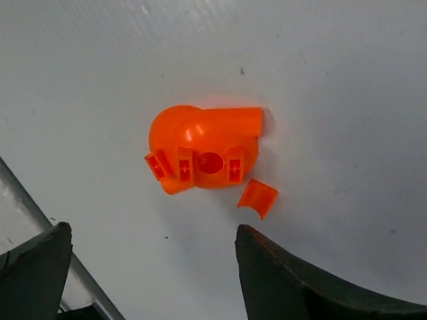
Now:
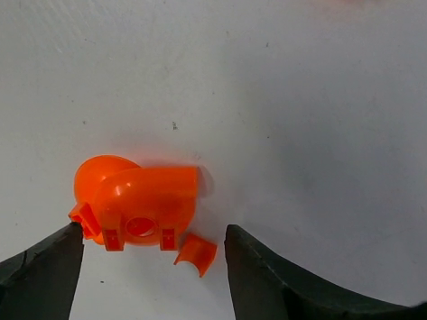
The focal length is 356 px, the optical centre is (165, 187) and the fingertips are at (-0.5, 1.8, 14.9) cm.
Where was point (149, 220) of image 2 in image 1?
[217, 155]
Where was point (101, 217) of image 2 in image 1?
[174, 156]
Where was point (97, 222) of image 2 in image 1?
[168, 163]
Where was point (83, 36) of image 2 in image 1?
out of view
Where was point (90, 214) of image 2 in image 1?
[163, 156]
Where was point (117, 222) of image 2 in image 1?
[189, 156]
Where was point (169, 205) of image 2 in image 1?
[236, 140]
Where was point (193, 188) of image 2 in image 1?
[258, 127]
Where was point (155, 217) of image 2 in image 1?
[223, 152]
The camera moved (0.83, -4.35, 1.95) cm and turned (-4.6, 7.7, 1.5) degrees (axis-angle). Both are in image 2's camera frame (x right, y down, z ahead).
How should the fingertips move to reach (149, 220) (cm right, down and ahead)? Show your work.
Match in image 1: (217, 155)
Lens distortion: small
With the camera's turn undone = (217, 155) rotated by (4.6, -7.7, -1.5) degrees = (168, 126)
Parallax in y = 126 − 220 = -94 px
Pixels from centre = 126 − 187 = -61 px
Depth = (focal length × move down − pixels from centre × move ahead) / parallax = (356 × (-4.35) − (-61) × 1.95) / (-94) = (-1548.6 − (-118.95)) / (-94) = -1429.65 / (-94) = 15.2 cm
Right of the camera = (x − centre x) × depth / focal length = (149 − 165) × 15.2 / 356 = -0.7 cm
Down from the camera = (y − centre y) × depth / focal length = (220 − 187) × 15.2 / 356 = 1.4 cm
From the fingertips = (right, down, depth) − fingertips = (-0.7, 1.4, 15.2) − (-0.5, 1.8, 14.9) = (-0.2, -0.4, 0.3) cm
If I closed now, would that point be between the fingertips? maybe
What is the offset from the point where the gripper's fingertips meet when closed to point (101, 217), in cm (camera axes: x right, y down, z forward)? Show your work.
Match in image 1: (174, 156)
Lens distortion: small
With the camera's turn undone = (174, 156) rotated by (4.6, -7.7, -1.5) degrees = (125, 127)
Parallax in y = 127 − 217 = -90 px
Pixels from centre = 127 − 187 = -60 px
Depth = (focal length × move down − pixels from centre × move ahead) / parallax = (356 × (-4.35) − (-60) × 1.95) / (-90) = (-1548.6 − (-117)) / (-90) = -1431.6 / (-90) = 15.9 cm
Right of the camera = (x − centre x) × depth / focal length = (101 − 165) × 15.9 / 356 = -2.9 cm
Down from the camera = (y − centre y) × depth / focal length = (217 − 187) × 15.9 / 356 = 1.3 cm
From the fingertips = (right, down, depth) − fingertips = (-2.9, 1.3, 15.9) − (-0.5, 1.8, 14.9) = (-2.4, -0.5, 1.0) cm
If I closed now, would that point be between the fingertips? maybe
